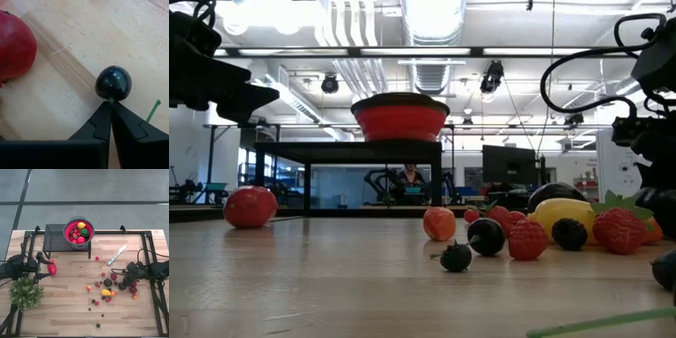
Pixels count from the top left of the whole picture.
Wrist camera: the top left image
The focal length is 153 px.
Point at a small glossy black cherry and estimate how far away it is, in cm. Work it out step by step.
Position in the image: (113, 82)
Edges: (96, 79), (131, 85)
Size in the image = sqrt((131 - 96)^2 + (85 - 79)^2) = 36 px
Real size ≈ 2.4 cm
Depth = focal length * real size / size in the image = 153 * 2.4 / 36 = 10.2 cm
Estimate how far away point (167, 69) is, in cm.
11.6
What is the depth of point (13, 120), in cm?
11.7
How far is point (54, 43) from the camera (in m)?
0.13
